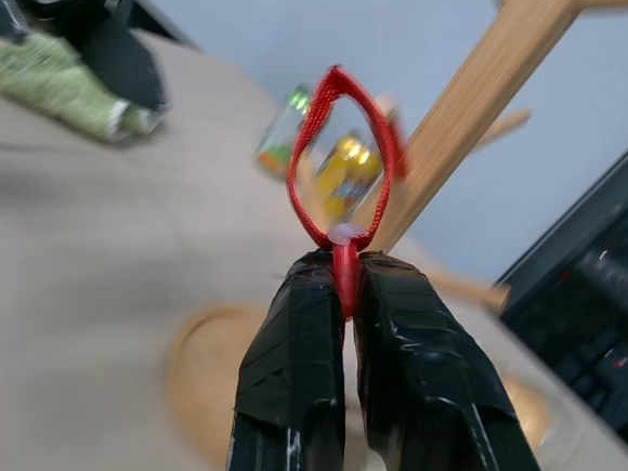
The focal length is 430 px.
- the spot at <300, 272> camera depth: 83 mm
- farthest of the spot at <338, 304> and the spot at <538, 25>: the spot at <538, 25>
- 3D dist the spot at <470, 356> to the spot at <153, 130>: 468 mm
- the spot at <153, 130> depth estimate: 463 mm
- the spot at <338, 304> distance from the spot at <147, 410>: 197 mm
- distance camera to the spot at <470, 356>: 63 mm
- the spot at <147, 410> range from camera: 227 mm
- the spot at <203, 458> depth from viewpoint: 222 mm
